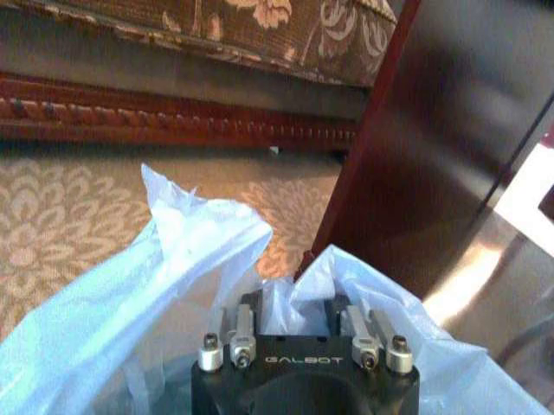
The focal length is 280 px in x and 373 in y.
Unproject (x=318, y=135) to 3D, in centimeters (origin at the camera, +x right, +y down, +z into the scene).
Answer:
(12.7, -18.9, 94.0)

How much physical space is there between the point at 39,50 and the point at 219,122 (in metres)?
0.343

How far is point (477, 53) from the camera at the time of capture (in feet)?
1.770

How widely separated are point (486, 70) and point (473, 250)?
0.504 meters

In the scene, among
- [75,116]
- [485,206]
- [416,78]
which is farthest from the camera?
[485,206]

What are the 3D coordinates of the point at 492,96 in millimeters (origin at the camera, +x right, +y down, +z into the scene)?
(510, -207, 675)

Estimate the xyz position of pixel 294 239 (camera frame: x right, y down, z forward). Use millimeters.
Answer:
(35, 56, 722)

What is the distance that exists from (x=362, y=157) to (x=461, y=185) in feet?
1.815

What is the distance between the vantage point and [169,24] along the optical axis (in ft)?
1.557

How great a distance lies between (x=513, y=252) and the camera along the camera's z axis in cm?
105.2

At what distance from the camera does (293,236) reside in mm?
727

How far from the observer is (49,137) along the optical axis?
1.672ft

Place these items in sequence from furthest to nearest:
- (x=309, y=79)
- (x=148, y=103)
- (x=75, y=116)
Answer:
(x=309, y=79), (x=148, y=103), (x=75, y=116)

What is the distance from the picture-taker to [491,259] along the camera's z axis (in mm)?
941

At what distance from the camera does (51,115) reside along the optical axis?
0.498 metres

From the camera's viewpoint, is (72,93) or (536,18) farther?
(536,18)

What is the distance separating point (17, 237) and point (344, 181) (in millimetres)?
553

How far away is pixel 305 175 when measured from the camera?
967 millimetres

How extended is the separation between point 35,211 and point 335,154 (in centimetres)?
96.3

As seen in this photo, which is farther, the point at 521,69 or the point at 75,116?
the point at 521,69

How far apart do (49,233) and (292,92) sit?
23.60 inches

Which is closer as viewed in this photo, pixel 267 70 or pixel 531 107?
pixel 267 70

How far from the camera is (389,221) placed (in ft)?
2.187
